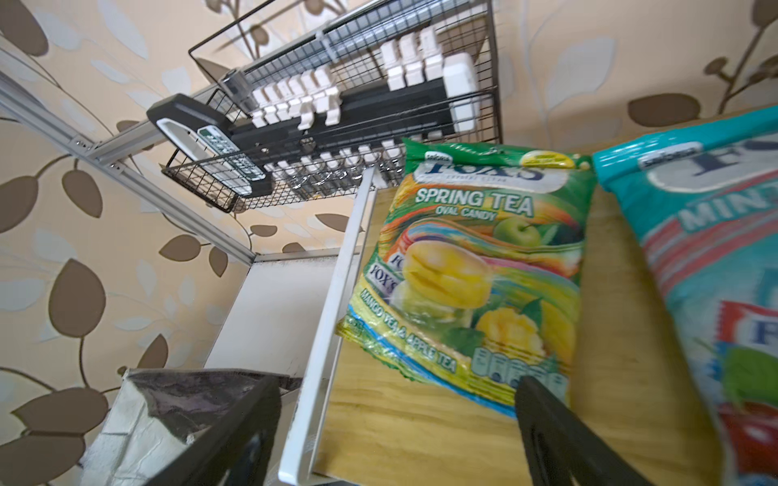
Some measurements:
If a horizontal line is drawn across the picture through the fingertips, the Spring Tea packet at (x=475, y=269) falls above it.
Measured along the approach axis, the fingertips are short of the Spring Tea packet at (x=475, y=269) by 5.7 centimetres.
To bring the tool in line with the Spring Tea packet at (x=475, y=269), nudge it right.
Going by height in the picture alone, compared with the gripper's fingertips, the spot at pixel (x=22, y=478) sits lower.
